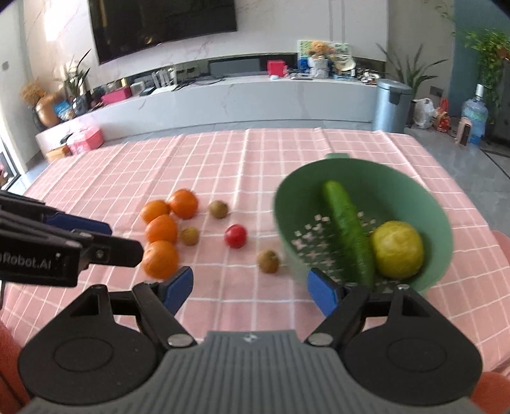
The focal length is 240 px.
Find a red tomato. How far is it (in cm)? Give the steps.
Position in the image: (236, 235)
Opposite edges: (235, 224), (235, 248)
Apparent span = 248 - 224 = 24 px
Actual span ≈ 2.9 cm
Depth = focal length × actual span / apparent span = 240 × 2.9 / 24 = 29.0 cm
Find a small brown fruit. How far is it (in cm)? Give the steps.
Position in the image: (268, 262)
Opposite edges: (268, 249), (268, 273)
Apparent span = 273 - 249 = 24 px
Actual span ≈ 2.5 cm
Depth = focal length × actual span / apparent span = 240 × 2.5 / 24 = 25.0 cm
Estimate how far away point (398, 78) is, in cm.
144.5
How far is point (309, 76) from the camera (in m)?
1.475
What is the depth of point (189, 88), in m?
1.468
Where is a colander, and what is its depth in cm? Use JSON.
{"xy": [383, 194], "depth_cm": 27.3}
